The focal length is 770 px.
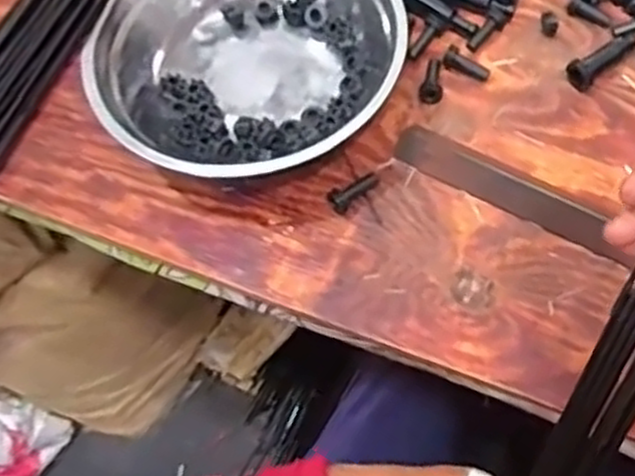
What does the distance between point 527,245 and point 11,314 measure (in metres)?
0.741

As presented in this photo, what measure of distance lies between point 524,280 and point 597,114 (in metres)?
0.151

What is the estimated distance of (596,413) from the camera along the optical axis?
0.382 metres

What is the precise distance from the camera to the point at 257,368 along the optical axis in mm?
1229

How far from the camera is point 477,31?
0.614m

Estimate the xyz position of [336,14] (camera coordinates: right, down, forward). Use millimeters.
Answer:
(19, -185, 651)

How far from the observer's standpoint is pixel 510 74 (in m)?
0.601

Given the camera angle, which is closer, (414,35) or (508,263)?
(508,263)

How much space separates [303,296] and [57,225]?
203 millimetres

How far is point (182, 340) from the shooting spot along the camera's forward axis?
1.256 metres

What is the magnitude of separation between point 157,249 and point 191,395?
78.7 centimetres

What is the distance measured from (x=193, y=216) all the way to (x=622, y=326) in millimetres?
340

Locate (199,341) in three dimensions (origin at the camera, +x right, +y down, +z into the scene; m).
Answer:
(-0.170, 0.162, 1.288)

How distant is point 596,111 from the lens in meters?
0.569

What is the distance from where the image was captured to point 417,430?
2.076 feet

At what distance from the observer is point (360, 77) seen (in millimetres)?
611

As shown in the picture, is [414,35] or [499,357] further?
[414,35]

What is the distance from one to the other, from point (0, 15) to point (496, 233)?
44.3 centimetres

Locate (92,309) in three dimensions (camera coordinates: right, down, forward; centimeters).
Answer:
(-27.1, 9.1, 108.3)

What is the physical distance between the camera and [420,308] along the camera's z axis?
0.532 m
